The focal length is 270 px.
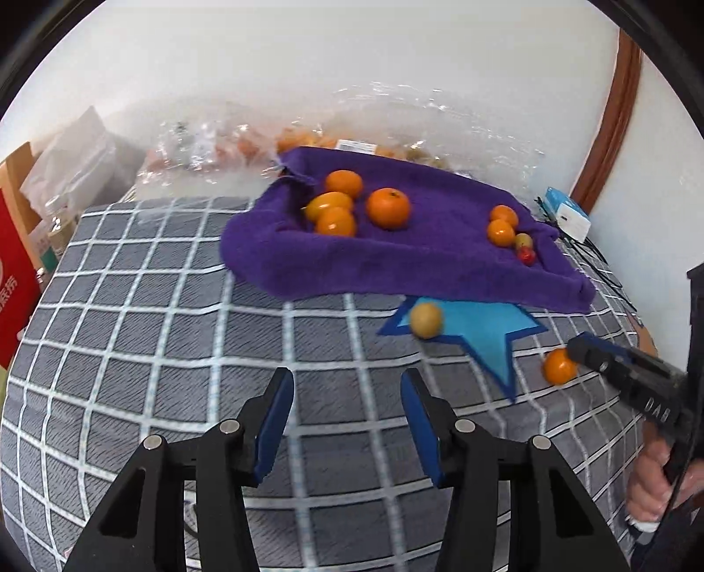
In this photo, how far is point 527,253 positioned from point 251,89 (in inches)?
19.38

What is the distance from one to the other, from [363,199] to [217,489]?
0.291 m

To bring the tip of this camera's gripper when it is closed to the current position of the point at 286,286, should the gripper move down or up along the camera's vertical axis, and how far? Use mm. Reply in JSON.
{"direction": "up", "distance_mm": 47}

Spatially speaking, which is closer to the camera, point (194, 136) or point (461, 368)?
point (461, 368)

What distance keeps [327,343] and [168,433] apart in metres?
0.110

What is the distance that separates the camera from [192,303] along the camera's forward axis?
16.6 cm

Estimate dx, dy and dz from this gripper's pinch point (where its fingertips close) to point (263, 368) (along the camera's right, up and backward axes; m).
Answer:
(-0.047, -0.001, -0.015)

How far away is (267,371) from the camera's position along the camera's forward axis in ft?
0.475

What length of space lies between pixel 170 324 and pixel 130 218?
0.152m

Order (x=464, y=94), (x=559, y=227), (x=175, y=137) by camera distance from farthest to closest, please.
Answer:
(x=559, y=227) > (x=464, y=94) > (x=175, y=137)

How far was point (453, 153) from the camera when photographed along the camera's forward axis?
0.375 metres

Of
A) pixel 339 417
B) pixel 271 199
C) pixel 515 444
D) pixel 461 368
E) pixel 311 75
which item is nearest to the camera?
pixel 515 444

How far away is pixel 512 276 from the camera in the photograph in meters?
0.203

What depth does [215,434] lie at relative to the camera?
6.8cm

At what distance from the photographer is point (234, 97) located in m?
0.337

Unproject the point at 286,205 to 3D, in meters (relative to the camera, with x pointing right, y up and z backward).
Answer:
(-0.048, 0.078, -0.200)

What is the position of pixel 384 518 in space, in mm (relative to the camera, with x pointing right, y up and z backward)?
(18, -102, -100)

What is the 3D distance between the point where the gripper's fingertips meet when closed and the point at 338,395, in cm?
2.1

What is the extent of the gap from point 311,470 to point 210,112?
39.8 centimetres

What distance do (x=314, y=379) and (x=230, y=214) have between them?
17.9 cm

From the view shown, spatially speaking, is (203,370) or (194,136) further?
(194,136)

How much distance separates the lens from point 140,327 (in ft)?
0.472

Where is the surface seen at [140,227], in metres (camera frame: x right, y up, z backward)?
(-0.201, 0.076, -0.198)

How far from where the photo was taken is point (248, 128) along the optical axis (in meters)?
0.279

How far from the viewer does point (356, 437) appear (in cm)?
12.9

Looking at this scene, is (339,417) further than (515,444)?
Yes

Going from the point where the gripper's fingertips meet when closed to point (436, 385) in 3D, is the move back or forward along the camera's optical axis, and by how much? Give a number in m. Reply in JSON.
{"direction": "forward", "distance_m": 0.026}
